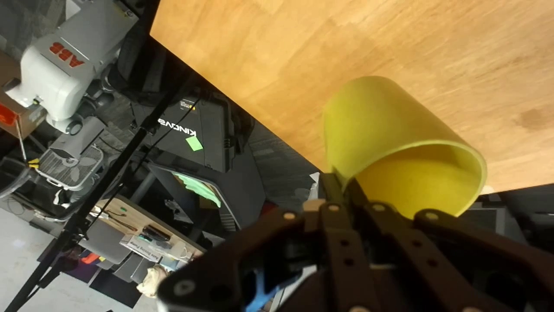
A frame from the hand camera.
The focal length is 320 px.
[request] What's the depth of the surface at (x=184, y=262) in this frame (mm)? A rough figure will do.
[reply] Its depth is about 2460 mm.
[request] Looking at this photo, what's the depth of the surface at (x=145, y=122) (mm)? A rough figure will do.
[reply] About 818 mm.
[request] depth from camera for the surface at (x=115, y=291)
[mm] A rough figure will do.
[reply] Its depth is about 4647 mm.
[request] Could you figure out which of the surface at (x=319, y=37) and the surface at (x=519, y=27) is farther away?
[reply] The surface at (x=319, y=37) is deeper.
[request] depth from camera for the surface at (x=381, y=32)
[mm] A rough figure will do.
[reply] Close to 391 mm.
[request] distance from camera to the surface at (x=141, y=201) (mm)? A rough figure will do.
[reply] The camera is 2281 mm from the surface at (x=141, y=201).
